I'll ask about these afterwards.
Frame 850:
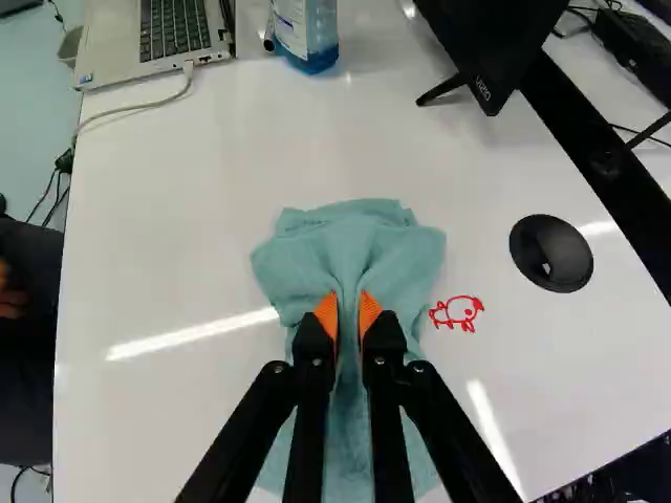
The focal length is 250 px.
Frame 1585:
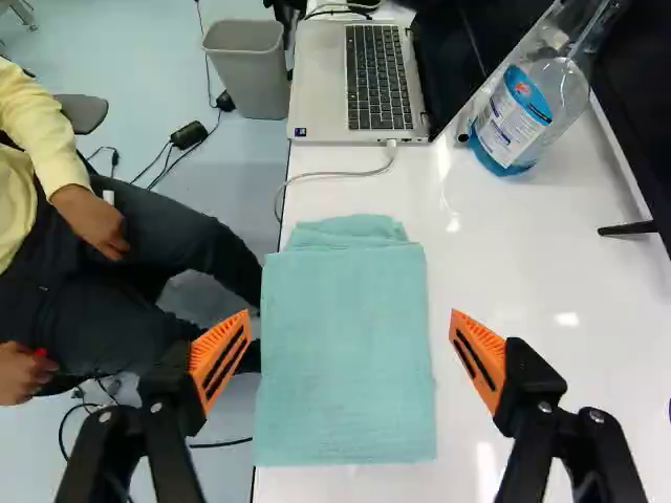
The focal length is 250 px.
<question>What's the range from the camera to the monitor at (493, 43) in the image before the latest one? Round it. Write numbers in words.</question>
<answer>twenty-four centimetres</answer>
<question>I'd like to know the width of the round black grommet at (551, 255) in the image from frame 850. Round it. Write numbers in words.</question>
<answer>nine centimetres</answer>
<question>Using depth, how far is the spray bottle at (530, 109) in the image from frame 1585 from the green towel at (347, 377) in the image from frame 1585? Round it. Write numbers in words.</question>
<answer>thirty-seven centimetres</answer>
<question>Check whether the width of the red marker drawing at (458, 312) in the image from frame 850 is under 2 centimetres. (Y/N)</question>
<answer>N</answer>
